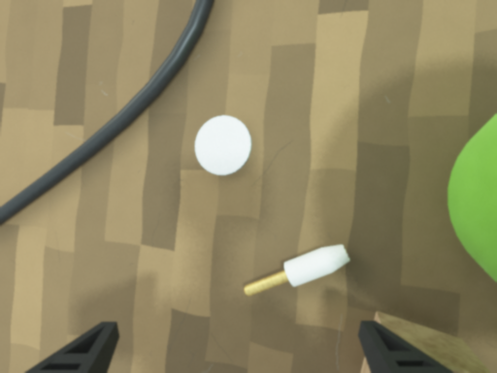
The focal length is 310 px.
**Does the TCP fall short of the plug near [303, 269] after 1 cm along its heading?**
yes

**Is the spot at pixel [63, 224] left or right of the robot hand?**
Left.

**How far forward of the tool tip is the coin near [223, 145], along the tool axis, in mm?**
About 59 mm, forward only.

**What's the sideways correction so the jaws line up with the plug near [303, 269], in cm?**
2 cm right.

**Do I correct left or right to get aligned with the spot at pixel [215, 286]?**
That's left.

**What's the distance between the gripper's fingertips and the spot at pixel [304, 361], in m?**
My estimate: 0.05 m.

